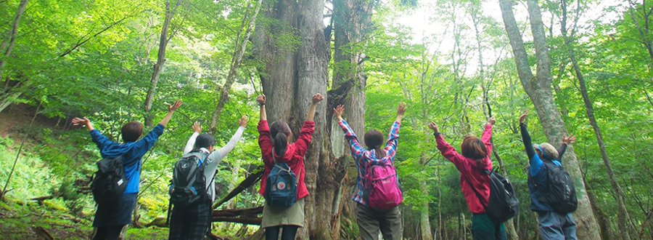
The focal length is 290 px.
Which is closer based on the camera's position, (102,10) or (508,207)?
(508,207)

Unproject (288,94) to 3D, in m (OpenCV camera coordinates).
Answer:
(-0.74, -0.50, 5.56)

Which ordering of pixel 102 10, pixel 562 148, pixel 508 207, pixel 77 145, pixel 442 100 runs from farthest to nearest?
1. pixel 442 100
2. pixel 102 10
3. pixel 77 145
4. pixel 562 148
5. pixel 508 207

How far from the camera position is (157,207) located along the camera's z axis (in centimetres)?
1460

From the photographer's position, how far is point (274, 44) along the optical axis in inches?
234

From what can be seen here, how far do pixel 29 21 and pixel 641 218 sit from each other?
2357 centimetres

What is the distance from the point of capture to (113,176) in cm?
286

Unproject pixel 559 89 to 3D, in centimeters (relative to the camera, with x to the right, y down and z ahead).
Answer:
(760, -101, 938)

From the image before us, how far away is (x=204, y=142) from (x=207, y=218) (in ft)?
2.73

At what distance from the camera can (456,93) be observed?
11.4m

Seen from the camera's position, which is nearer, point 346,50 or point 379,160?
point 379,160

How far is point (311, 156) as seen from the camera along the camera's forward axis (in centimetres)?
491

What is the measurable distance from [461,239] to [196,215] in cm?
1685

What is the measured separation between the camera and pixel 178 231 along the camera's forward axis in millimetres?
3010

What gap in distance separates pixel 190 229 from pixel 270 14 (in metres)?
5.29

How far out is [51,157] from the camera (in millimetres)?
6500

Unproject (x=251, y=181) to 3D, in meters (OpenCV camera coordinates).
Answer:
(-1.59, 1.30, 6.06)

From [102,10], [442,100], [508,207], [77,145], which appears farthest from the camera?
[442,100]

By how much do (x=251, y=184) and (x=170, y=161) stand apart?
143 inches

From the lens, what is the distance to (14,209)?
28.2ft

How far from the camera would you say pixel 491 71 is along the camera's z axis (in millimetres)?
12406

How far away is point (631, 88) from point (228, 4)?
10.0 meters

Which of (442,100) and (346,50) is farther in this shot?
(442,100)
